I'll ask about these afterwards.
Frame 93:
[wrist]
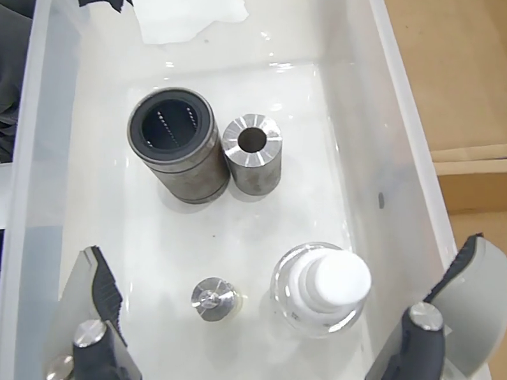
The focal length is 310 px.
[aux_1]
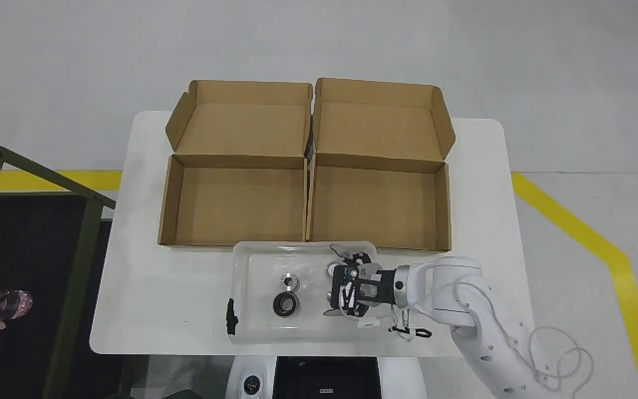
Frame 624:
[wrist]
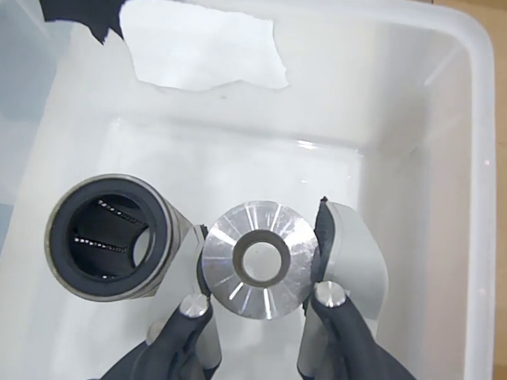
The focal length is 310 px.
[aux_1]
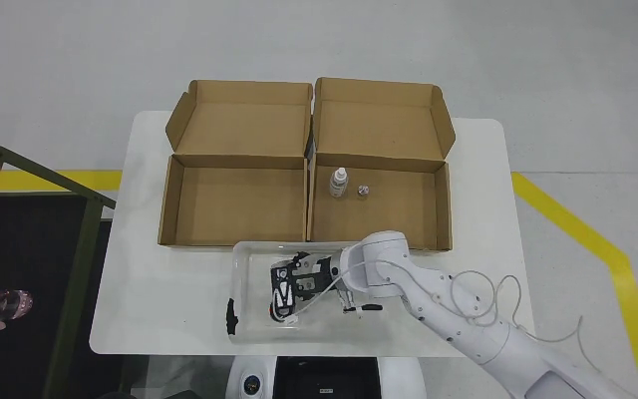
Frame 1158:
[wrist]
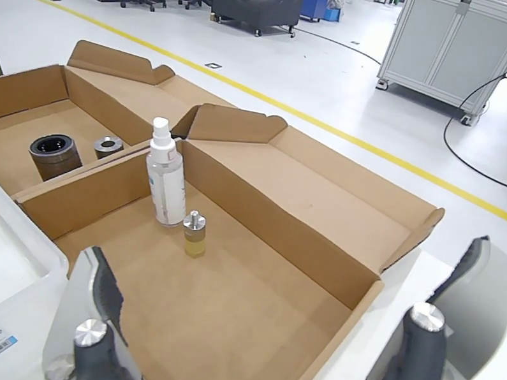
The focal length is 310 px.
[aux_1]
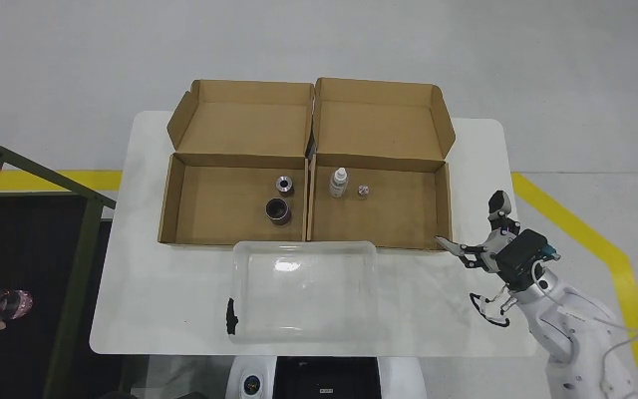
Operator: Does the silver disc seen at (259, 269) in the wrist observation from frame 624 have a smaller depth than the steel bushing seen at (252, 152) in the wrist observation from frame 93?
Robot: Yes.
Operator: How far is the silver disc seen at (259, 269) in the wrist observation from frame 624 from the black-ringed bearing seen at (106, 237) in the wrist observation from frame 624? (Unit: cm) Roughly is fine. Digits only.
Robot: 8
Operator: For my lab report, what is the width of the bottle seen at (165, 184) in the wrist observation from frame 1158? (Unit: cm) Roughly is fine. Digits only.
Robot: 4
